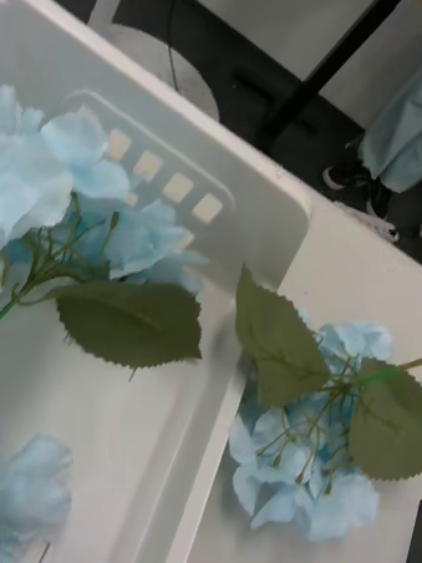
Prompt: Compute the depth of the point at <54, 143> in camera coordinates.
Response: 23.9 centimeters

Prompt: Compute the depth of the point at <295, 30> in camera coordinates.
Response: 183.6 centimeters

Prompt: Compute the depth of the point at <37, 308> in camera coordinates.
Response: 31.4 centimeters

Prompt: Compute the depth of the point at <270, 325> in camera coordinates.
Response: 36.3 centimeters

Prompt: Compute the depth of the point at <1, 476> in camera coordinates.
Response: 22.9 centimeters

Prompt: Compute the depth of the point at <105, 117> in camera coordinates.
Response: 31.2 centimeters

